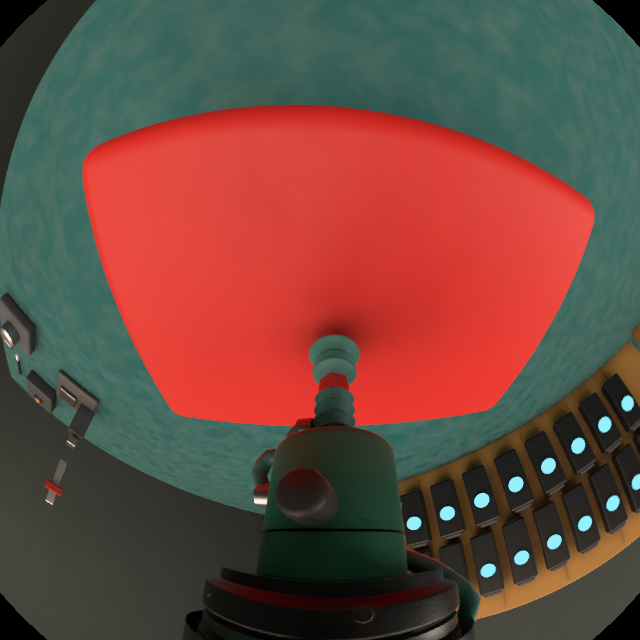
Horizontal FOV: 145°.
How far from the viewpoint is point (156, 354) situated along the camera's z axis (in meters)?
0.14

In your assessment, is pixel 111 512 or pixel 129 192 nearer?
pixel 129 192

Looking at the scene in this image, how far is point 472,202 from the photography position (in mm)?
91

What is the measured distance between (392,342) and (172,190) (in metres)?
0.14

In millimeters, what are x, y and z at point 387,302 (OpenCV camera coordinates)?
(34, -9, 123)

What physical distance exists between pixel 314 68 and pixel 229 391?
28.8 cm

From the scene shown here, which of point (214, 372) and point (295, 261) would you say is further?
point (214, 372)

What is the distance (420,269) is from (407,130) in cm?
6.4

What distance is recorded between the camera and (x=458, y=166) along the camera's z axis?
0.269 ft

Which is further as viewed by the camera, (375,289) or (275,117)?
(375,289)

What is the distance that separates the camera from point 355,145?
7.9 centimetres

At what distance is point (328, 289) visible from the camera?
0.12m

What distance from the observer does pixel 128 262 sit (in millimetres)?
102

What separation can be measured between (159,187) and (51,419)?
7.677 feet

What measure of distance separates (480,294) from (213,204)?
5.54 inches

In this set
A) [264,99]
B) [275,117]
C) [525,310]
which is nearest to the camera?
[275,117]

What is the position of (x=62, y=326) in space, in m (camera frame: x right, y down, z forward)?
(-0.510, 0.013, 0.316)

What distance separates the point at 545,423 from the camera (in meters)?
0.57

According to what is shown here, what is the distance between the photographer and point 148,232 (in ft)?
0.31

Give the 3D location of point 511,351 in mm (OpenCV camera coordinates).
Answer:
(144, 24, 152)

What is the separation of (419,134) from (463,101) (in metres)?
0.21

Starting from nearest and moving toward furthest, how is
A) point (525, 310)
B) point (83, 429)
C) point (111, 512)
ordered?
point (525, 310) < point (83, 429) < point (111, 512)

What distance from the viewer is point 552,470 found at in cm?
42.6
